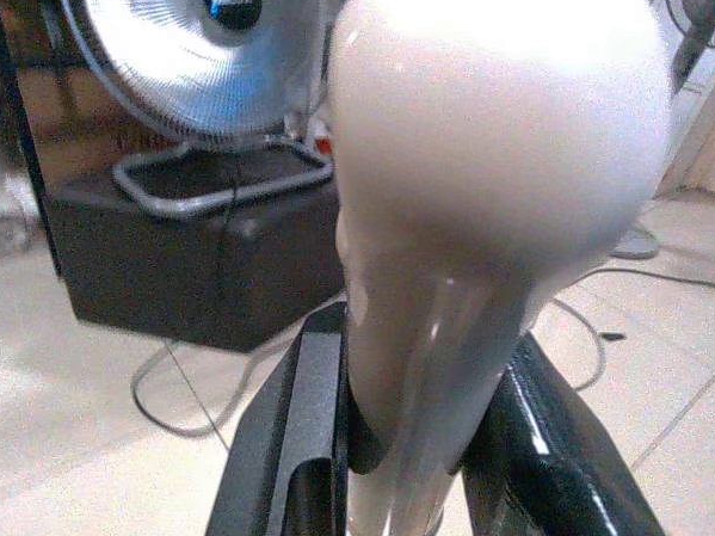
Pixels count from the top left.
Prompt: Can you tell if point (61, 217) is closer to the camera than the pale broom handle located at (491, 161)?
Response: no

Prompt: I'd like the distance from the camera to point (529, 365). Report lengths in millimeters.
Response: 68 mm

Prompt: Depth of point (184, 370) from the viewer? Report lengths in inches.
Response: 34.6 in

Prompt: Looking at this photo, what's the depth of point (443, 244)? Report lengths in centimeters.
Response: 5.6 cm

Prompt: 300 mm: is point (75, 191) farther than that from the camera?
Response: yes

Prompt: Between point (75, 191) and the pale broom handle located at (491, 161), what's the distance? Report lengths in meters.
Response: 0.892 m

